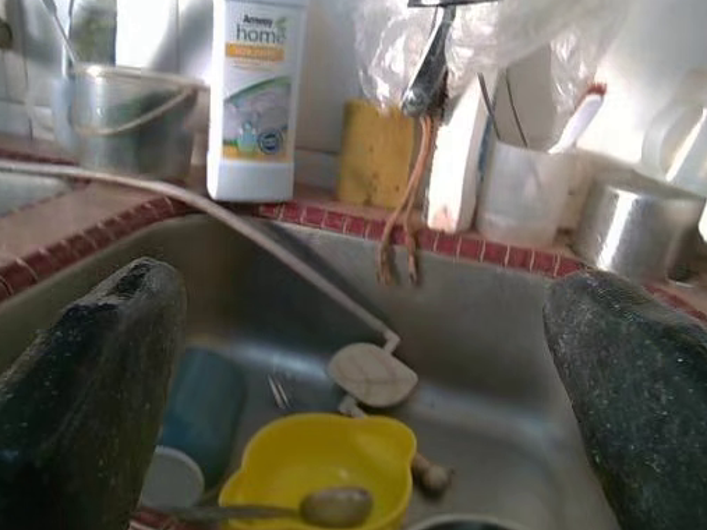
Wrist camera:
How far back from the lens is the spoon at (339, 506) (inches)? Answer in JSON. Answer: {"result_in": 14.3}
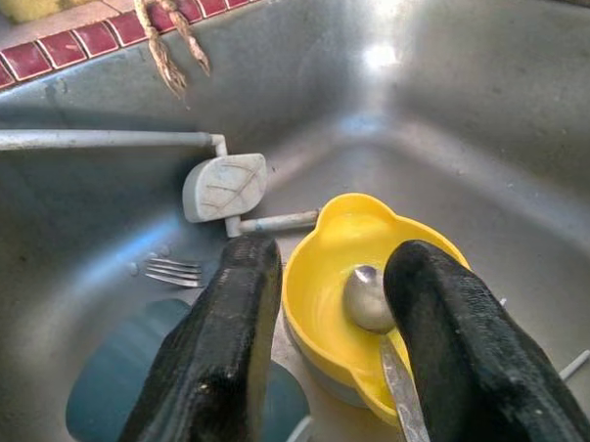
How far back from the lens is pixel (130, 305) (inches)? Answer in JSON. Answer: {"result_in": 10.9}
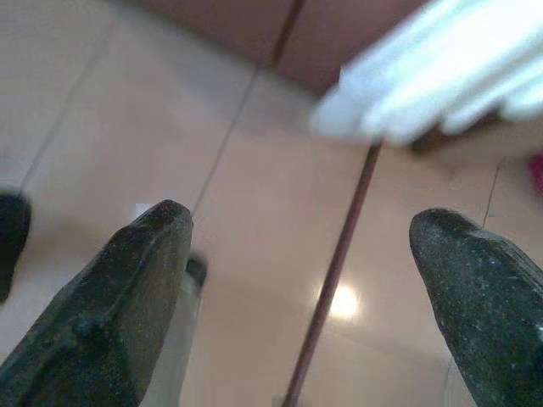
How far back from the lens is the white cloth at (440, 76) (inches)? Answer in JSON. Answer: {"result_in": 14.0}
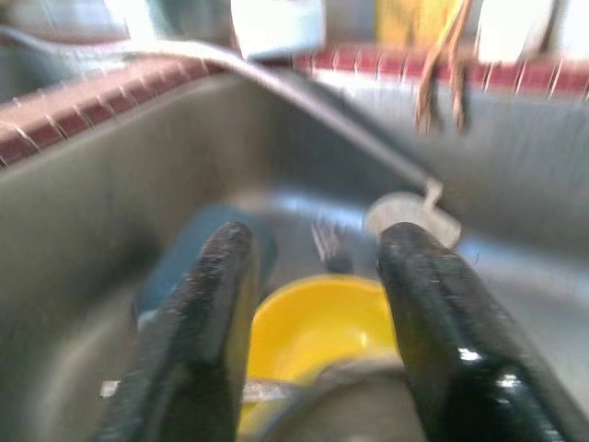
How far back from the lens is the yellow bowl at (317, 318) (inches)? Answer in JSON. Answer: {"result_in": 9.6}
